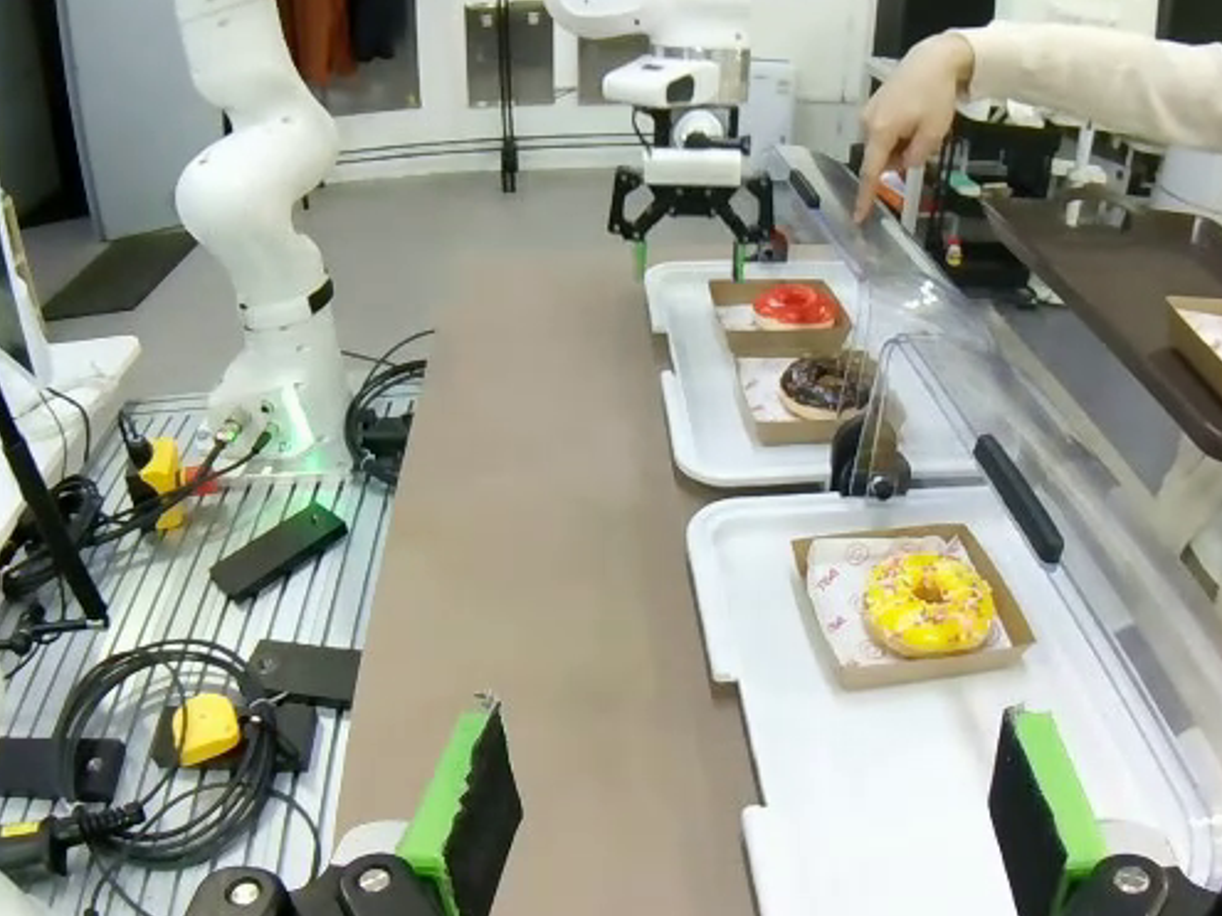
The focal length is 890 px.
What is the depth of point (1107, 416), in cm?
259.2
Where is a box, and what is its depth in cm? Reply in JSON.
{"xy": [889, 672], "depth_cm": 57.5}
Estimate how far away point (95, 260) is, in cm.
346.7
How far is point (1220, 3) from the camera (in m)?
3.390
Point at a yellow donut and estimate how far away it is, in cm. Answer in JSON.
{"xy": [926, 603], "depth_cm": 60.4}
